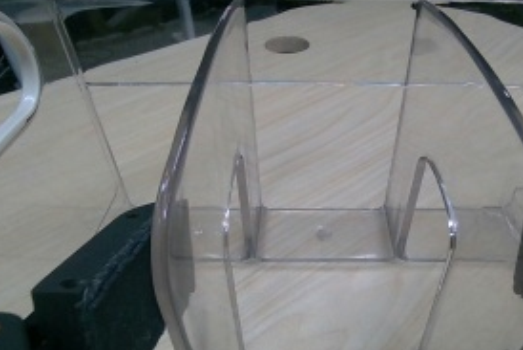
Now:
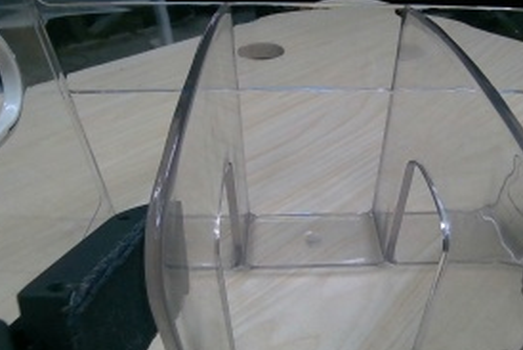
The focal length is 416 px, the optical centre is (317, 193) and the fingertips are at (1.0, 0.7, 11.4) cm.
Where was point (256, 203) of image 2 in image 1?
[269, 197]
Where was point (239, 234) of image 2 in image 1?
[250, 226]
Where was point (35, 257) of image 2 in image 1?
[57, 244]
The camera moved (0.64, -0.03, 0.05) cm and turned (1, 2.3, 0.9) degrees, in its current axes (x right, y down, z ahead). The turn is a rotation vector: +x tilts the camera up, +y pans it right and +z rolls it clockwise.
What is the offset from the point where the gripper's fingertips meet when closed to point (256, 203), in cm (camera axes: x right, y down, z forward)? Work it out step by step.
Same point in image 1: (269, 197)
Lens distortion: small
Corrected for the turn = (269, 197) rotated by (-1, -2.3, -0.9) degrees = (252, 205)
Disparity in x = 252 - 256 = -4 px, too small to triangulate
Estimated depth: about 26.0 cm
Right of the camera = (x - centre x) * depth / focal length = (256 - 317) * 26.0 / 416 = -3.8 cm
Down from the camera = (y - centre y) * depth / focal length = (203 - 193) * 26.0 / 416 = 0.6 cm
Offset = (right, down, depth) - fingertips = (-3.8, 0.6, 26.0) - (1.0, 0.7, 11.4) = (-4.8, -0.1, 14.6) cm
Would closing now pinch that exact spot? no
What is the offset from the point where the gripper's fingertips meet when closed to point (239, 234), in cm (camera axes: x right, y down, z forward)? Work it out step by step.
Same point in image 1: (250, 226)
Lens distortion: small
Corrected for the turn = (250, 226) rotated by (-1, -2.3, -0.9) degrees = (233, 235)
Disparity in x = 233 - 239 = -6 px, too small to triangulate
Estimated depth: about 23.1 cm
Right of the camera = (x - centre x) * depth / focal length = (239 - 317) * 23.1 / 416 = -4.3 cm
Down from the camera = (y - centre y) * depth / focal length = (234 - 193) * 23.1 / 416 = 2.3 cm
Offset = (right, down, depth) - fingertips = (-4.3, 2.3, 23.1) - (1.0, 0.7, 11.4) = (-5.3, 1.6, 11.7) cm
Would closing now pinch that exact spot? no
